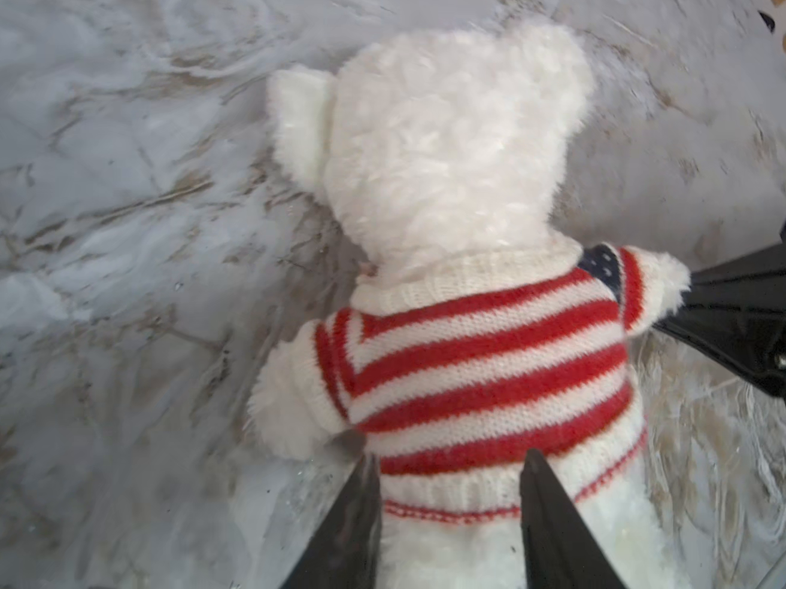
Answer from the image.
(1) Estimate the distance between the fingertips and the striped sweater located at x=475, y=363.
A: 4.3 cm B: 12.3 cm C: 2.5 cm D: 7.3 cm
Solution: A
